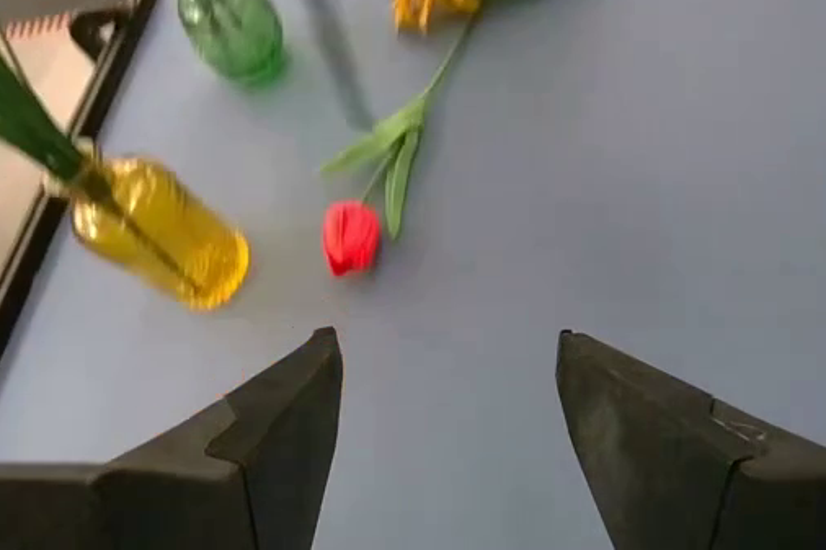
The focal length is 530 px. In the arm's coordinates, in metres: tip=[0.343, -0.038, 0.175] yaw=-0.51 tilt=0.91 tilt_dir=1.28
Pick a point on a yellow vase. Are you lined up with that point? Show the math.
Yellow vase: at (154, 230)
Going straight down, the gripper lands at: (525, 479)
Gap right in the picture ≈ -0.183 m
Gap up in the picture ≈ 0.127 m
Picture right, in the arm's axes = (cos(yaw), sin(yaw)) = (cos(-0.51), sin(-0.51)) = (0.873, -0.488)
Picture up, in the arm's axes = (-sin(yaw), cos(yaw)) = (0.488, 0.873)
Move = gap right · picture right + gap up · picture up = -0.183 · (0.873, -0.488) + 0.127 · (0.488, 0.873) = (-0.098, 0.200) m
Goal = tip + move = (0.343, -0.038) + (-0.098, 0.200) = (0.245, 0.162) m
Length of the move = √((-0.098)² + 0.200²) = 0.223 m
Lined up (within 0.02 m)? 0.223 ≥ 0.02, so no
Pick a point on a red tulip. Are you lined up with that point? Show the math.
Red tulip: at (353, 224)
Going straight down, the gripper lands at: (525, 479)
Gap right in the picture ≈ -0.082 m
Gap up in the picture ≈ 0.143 m
Picture right, in the arm's axes = (cos(yaw), sin(yaw)) = (cos(-0.51), sin(-0.51)) = (0.873, -0.488)
Picture up, in the arm's axes = (-sin(yaw), cos(yaw)) = (0.488, 0.873)
Move = gap right · picture right + gap up · picture up = -0.082 · (0.873, -0.488) + 0.143 · (0.488, 0.873) = (-0.002, 0.165) m
Goal = tip + move = (0.343, -0.038) + (-0.002, 0.165) = (0.341, 0.127) m
Length of the move = √((-0.002)² + 0.165²) = 0.165 m
Lined up (within 0.02 m)? 0.165 ≥ 0.02, so no
